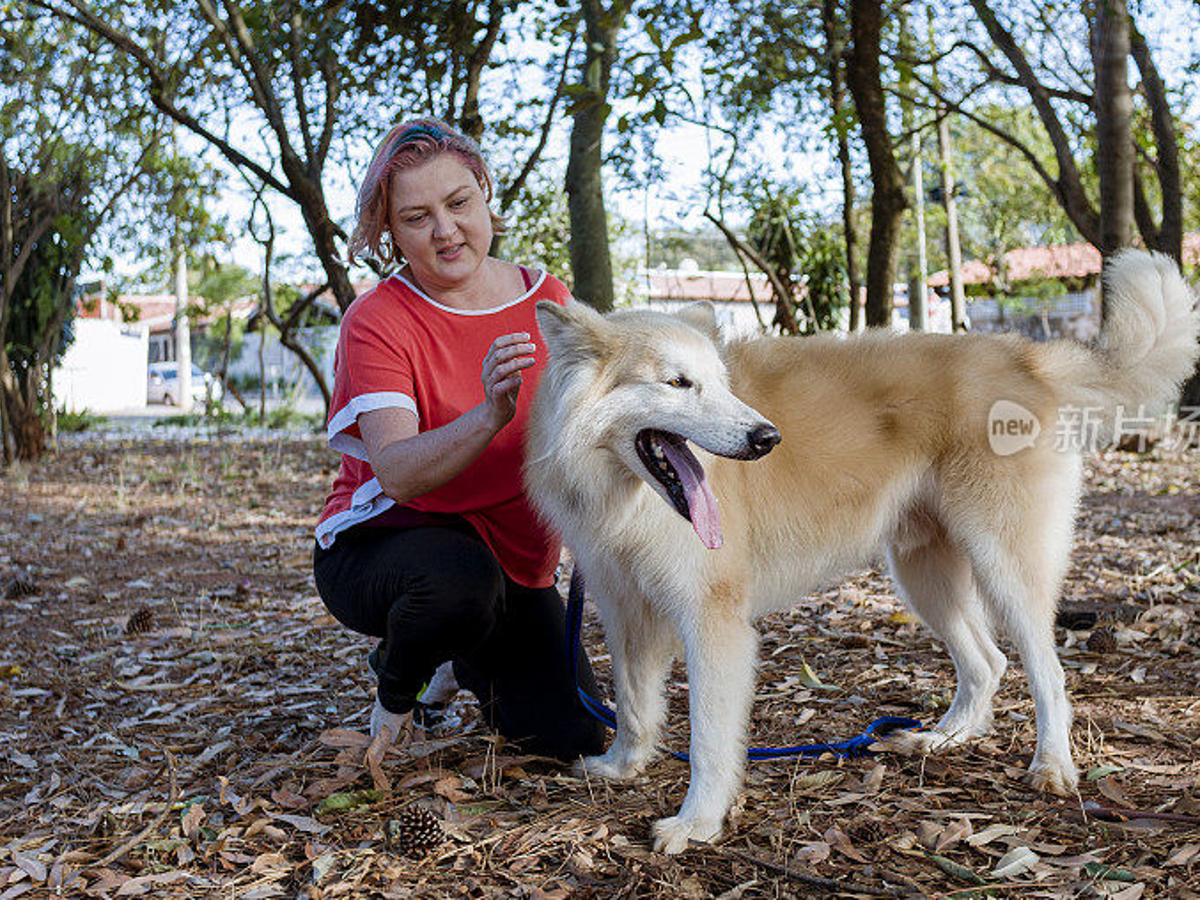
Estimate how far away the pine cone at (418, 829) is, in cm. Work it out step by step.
Endpoints: (420, 803), (420, 854)
True span ≈ 12.2 cm
Span in the image = 854 - 803 = 51 px
Focal length ≈ 1120 px
Depth = focal length × true span / span in the image = 1120 × 12.2 / 51 = 267.9 cm
